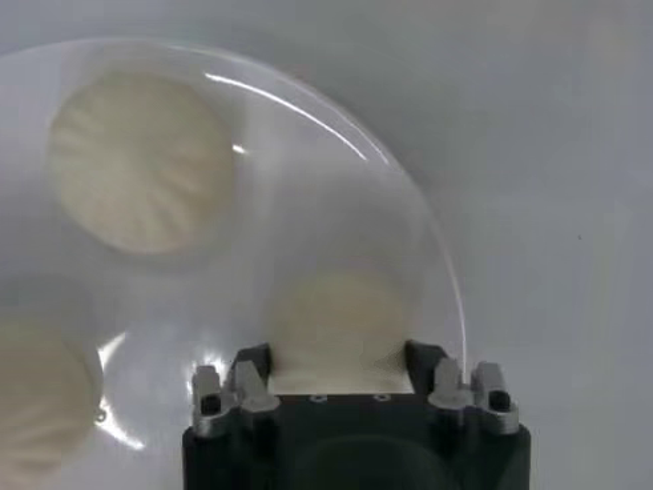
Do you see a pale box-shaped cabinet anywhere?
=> no
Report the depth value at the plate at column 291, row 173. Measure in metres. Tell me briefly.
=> Roughly 0.229 meters from the viewpoint.
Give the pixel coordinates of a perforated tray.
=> This image doesn't seem to have a perforated tray in it.
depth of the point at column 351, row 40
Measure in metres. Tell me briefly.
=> Around 0.246 meters.
